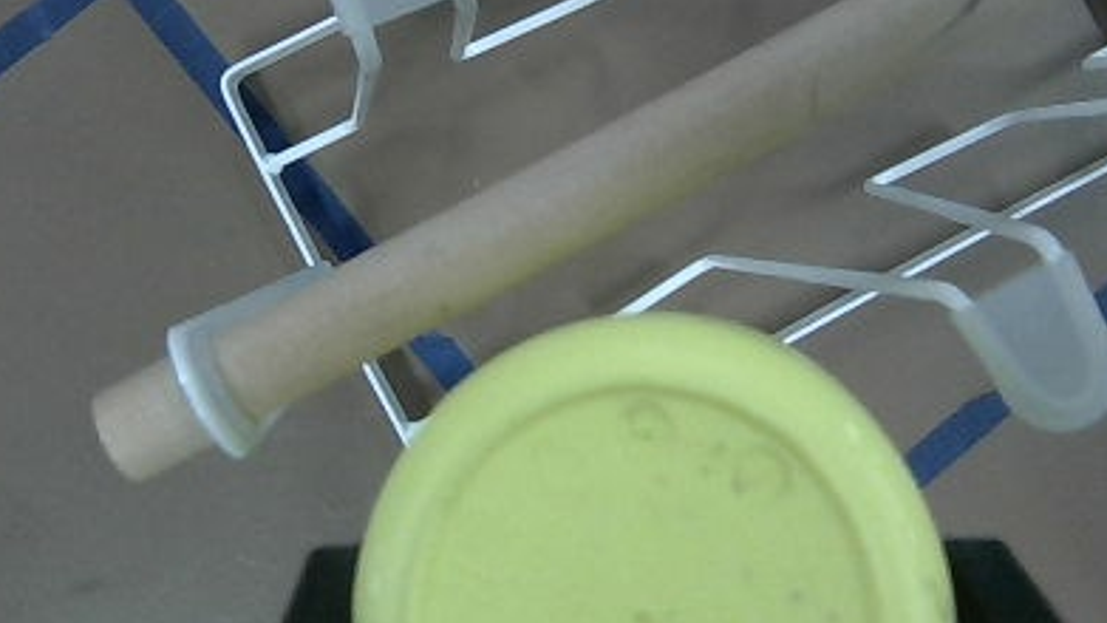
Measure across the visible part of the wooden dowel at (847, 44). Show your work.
True size ≈ 1.3 cm
Edge pixels: (828, 9), (872, 91)
Size in the image = √((872 − 828)² + (91 − 9)²) = 93 px
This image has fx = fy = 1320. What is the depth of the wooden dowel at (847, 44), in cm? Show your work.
Distance = focal length × true size / size in the image = 1320 × 1.3 / 93 = 18.5 cm
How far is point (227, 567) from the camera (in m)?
0.340
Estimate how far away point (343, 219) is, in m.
0.343
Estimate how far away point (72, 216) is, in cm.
34.1
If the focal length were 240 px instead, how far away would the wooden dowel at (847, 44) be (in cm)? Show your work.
Distance = focal length × true size / size in the image = 240 × 1.3 / 93 = 3.4 cm
